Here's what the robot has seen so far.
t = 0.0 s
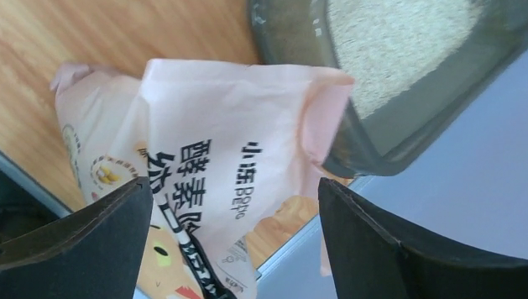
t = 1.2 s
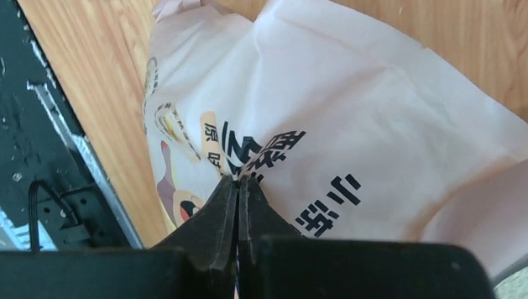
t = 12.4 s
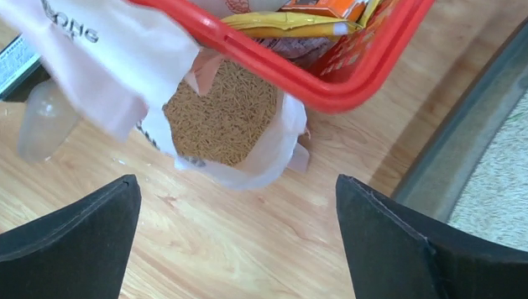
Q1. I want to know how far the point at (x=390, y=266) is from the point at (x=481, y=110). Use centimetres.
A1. 27.5 cm.

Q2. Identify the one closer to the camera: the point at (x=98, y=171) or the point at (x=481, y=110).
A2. The point at (x=481, y=110).

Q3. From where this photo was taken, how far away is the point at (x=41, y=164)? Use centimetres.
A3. 44.2 cm.

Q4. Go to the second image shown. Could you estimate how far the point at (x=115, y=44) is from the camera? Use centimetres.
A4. 27.7 cm.

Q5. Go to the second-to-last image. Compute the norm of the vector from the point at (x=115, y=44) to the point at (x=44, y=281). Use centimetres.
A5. 28.2 cm.

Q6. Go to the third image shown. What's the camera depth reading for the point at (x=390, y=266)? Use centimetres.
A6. 9.8 cm.

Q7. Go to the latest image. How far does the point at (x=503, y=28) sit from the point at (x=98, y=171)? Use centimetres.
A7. 48.6 cm.

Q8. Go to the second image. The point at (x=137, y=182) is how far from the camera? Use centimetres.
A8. 33.7 cm.

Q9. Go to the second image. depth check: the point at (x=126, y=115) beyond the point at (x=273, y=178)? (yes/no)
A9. Yes.

